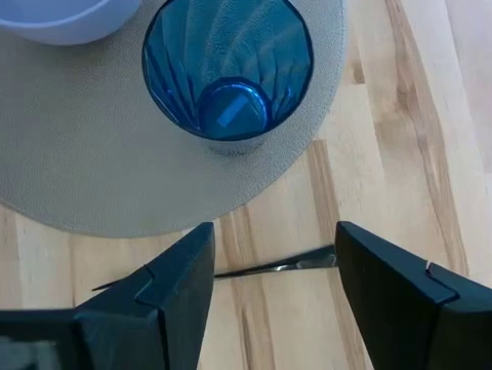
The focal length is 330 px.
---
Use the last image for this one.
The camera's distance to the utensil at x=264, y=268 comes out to 10.7in.
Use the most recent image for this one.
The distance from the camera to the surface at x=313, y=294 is 10.6in.
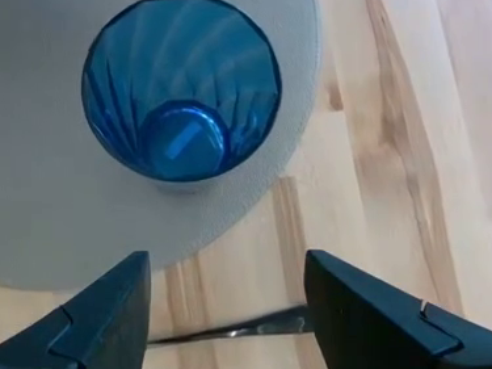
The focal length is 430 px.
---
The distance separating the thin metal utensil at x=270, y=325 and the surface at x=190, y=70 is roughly 6.8in.
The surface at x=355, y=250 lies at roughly 11.9in from the camera.
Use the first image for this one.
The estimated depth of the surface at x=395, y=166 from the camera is 11.1in.
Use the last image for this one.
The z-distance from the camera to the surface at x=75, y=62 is 11.7in.
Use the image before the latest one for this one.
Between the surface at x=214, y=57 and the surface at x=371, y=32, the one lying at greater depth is the surface at x=371, y=32.
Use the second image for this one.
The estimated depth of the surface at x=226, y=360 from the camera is 10.9in.
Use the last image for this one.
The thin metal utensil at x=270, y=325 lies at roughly 11.2in from the camera.
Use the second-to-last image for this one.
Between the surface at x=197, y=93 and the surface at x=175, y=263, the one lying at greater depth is the surface at x=197, y=93.
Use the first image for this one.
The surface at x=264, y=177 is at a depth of 10.9in.
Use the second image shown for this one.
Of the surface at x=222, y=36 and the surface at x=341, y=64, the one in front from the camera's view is the surface at x=222, y=36.
